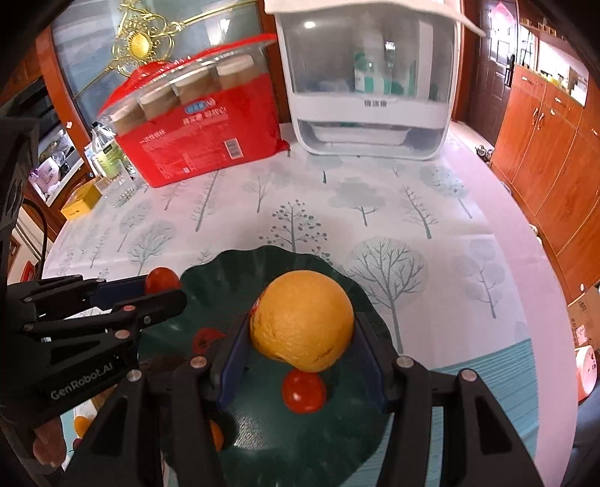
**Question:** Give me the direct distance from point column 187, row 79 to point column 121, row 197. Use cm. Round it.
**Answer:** It's about 31 centimeters.

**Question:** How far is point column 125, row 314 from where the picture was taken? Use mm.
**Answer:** About 87 millimeters.

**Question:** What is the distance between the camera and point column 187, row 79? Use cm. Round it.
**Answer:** 23 centimeters from the camera.

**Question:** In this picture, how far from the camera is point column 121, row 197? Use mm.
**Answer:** Somewhere near 386 millimeters.

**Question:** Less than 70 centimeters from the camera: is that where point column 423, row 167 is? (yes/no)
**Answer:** Yes.

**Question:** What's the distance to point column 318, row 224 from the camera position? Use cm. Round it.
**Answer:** Roughly 27 centimeters from the viewpoint.

